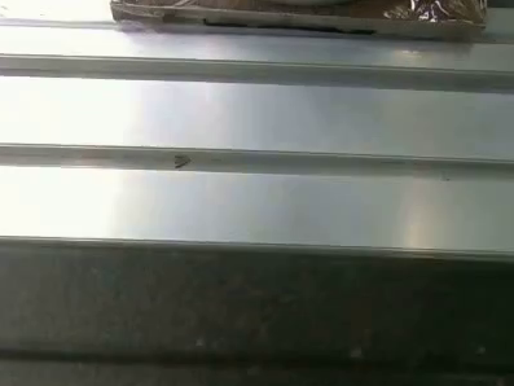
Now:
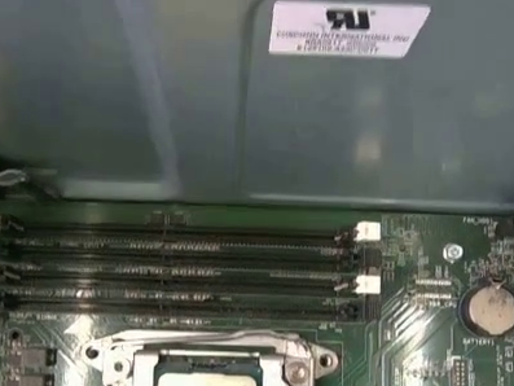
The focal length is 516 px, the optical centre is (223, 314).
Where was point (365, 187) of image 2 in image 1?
hidden
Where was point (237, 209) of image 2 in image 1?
hidden
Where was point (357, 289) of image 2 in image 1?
out of view
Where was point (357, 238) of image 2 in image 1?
out of view
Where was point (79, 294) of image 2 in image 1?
out of view
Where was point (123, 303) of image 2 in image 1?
out of view
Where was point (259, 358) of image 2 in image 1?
out of view
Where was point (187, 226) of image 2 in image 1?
out of view
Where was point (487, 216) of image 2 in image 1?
out of view
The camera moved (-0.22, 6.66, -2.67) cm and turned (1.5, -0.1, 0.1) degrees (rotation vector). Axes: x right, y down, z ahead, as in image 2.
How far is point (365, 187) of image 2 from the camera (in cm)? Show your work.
In image 1: hidden, so can't triangulate
Depth ≈ 19.3 cm
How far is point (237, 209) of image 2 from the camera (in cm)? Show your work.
In image 1: hidden, so can't triangulate
Depth ≈ 21.1 cm
